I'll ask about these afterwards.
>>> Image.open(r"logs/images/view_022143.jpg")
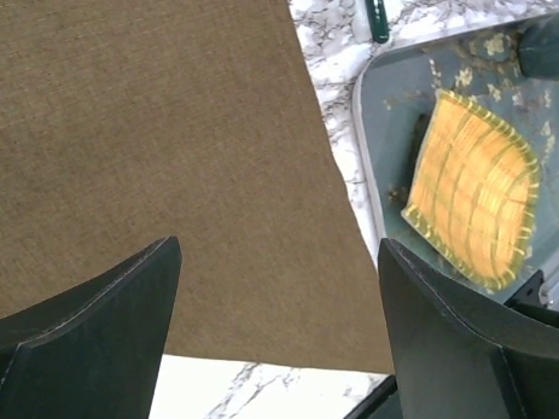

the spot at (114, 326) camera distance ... 3.9 inches
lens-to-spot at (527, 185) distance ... 20.7 inches
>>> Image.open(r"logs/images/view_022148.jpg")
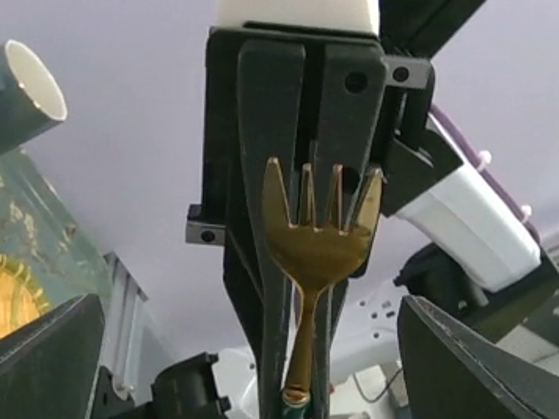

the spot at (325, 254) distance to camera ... 7.1 inches
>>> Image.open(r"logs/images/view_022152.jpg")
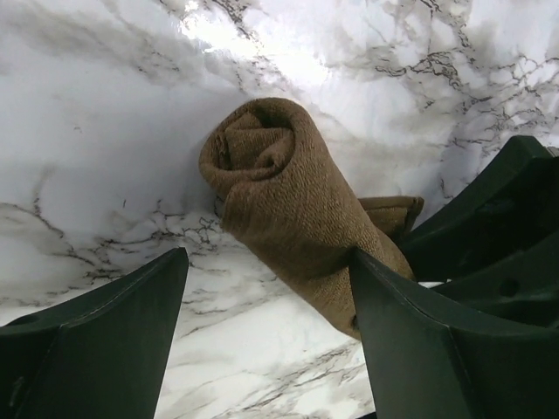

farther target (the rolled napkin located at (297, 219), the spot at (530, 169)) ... the spot at (530, 169)
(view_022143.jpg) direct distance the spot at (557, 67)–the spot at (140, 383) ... 22.9 inches
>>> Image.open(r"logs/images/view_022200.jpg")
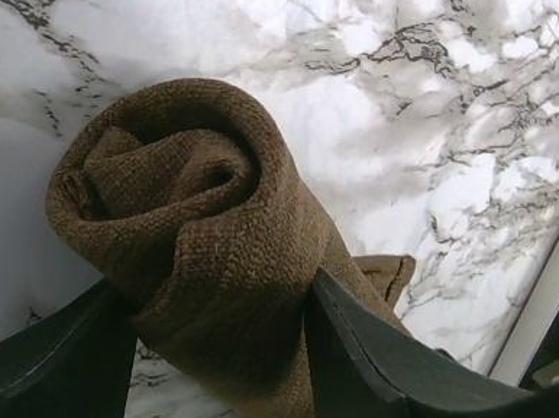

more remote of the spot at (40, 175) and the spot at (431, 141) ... the spot at (431, 141)
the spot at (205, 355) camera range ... 5.2 inches
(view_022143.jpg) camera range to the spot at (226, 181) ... 13.0 inches
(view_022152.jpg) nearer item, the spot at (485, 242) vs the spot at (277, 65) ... the spot at (277, 65)
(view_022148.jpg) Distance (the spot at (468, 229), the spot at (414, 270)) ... 5.0 inches
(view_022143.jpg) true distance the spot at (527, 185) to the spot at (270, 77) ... 13.7 inches
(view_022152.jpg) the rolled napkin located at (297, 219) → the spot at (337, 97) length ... 2.7 inches
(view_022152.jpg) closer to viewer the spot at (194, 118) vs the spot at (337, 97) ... the spot at (194, 118)
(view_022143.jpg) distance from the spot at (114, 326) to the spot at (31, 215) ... 7.4 inches
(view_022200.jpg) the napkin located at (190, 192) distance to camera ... 4.7 inches
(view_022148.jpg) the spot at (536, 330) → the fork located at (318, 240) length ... 31.9 inches
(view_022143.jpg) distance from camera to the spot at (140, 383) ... 4.6 inches
